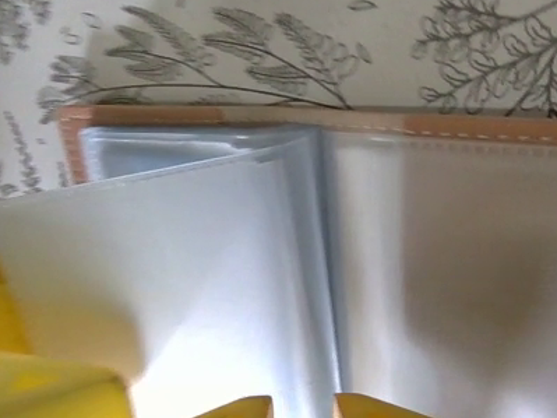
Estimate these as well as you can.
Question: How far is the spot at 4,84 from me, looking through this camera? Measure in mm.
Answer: 172 mm

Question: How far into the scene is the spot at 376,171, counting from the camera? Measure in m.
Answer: 0.102 m

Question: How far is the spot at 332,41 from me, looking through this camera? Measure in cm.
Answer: 10.0 cm

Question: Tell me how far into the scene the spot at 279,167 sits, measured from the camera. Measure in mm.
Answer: 100 mm

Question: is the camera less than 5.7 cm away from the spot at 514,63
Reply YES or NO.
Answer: NO

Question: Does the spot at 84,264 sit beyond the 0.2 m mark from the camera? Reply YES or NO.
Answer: NO

